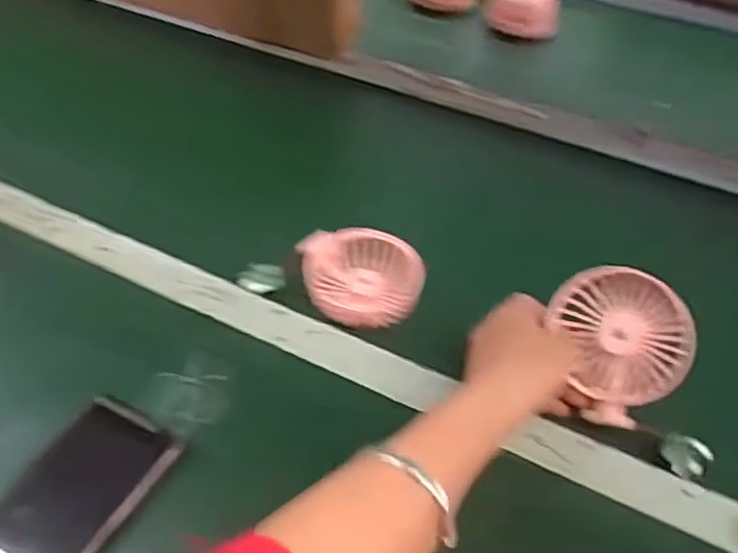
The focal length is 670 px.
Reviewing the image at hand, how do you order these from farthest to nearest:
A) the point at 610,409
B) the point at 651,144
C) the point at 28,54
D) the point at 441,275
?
the point at 28,54, the point at 441,275, the point at 651,144, the point at 610,409

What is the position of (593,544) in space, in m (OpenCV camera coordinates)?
(0.142, 0.170, 0.425)

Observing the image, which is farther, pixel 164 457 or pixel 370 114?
pixel 370 114

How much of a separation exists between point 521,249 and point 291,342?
394 mm

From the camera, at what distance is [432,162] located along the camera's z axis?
34.05 inches

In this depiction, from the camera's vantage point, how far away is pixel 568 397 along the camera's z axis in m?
0.463

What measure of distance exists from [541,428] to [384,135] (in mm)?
518

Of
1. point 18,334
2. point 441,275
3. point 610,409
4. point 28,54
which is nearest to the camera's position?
point 610,409

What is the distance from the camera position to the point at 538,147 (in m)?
0.782

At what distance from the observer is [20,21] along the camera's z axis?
43.83 inches

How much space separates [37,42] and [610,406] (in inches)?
43.95

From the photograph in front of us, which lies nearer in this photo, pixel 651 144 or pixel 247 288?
pixel 247 288

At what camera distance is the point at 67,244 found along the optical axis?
22.46 inches

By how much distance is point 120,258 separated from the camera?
57.7 cm

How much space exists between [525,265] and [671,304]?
373 mm

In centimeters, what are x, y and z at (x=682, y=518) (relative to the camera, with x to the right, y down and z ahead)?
(20.0, 15.5, 43.0)

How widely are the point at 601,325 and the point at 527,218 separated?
34.9cm

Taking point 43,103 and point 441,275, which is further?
point 43,103

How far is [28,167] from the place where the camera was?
4.154 feet

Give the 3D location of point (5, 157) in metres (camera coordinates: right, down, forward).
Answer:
(-0.694, -0.228, 1.261)

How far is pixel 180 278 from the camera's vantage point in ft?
1.847

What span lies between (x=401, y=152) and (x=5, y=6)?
737 millimetres

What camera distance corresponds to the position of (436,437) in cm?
36.9
